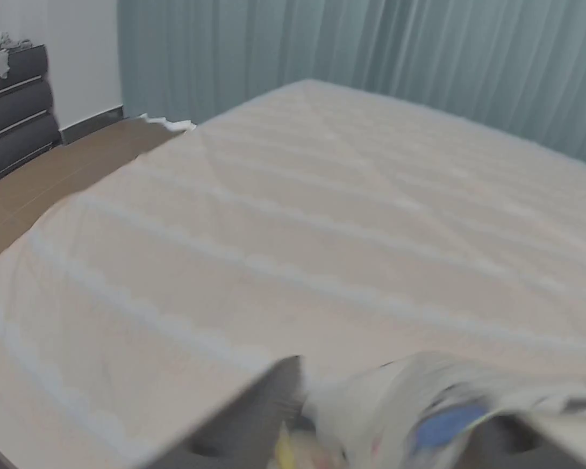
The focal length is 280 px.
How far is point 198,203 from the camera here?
0.289m

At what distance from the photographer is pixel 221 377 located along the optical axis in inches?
6.09

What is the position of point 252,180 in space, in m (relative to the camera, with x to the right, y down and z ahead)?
(-0.048, -0.062, 0.330)

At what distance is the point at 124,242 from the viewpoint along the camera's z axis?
0.786 ft

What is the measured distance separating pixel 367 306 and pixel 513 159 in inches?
23.76

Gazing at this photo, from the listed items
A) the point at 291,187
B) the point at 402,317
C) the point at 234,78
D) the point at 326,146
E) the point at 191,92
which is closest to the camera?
the point at 402,317

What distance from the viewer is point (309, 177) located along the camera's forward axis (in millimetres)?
345

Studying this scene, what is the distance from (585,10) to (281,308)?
61.61 inches

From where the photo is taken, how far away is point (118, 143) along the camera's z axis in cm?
143.0

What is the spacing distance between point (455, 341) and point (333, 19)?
1.320 meters

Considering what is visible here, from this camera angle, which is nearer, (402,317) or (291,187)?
(402,317)

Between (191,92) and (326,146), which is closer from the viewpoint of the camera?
(326,146)

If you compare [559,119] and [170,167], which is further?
[559,119]

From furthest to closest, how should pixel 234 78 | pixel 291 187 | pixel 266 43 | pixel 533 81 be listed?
pixel 234 78 → pixel 266 43 → pixel 533 81 → pixel 291 187

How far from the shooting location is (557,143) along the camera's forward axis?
896 mm

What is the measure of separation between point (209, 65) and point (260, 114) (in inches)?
44.05

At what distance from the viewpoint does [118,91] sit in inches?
63.67

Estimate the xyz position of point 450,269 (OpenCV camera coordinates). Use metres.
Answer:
(0.143, 0.034, 0.228)

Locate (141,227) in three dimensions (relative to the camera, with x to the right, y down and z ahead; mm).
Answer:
(-144, -5, 256)

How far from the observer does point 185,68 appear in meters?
1.411

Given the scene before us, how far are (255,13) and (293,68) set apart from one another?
33.2cm

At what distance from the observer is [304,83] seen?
0.842 m

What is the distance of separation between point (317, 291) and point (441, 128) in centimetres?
62.8
